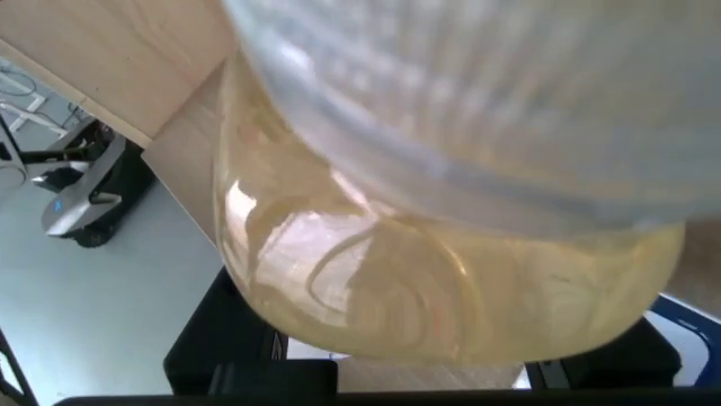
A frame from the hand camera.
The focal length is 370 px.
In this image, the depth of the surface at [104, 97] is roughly 559 mm.
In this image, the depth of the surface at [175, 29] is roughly 572 mm.
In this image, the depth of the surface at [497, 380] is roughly 301 mm.
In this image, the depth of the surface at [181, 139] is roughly 623 mm.
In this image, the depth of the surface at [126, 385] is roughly 1253 mm.
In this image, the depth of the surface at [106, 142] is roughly 1531 mm.
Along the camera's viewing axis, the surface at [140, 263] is 1495 mm out.
